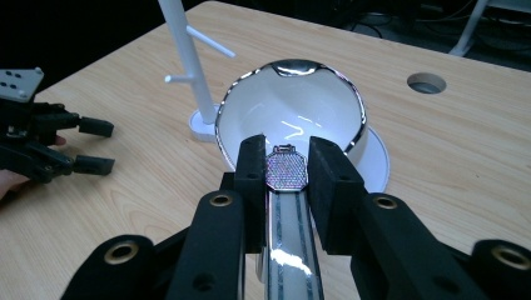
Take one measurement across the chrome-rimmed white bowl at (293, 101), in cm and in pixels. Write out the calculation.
Real size: about 13.0 cm
Edge pixels: (217, 115), (365, 111)
Apparent size = sqrt((365 - 217)^2 + (115 - 111)^2) = 148 px
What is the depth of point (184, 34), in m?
0.27
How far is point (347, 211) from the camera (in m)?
0.08
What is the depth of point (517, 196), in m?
0.26
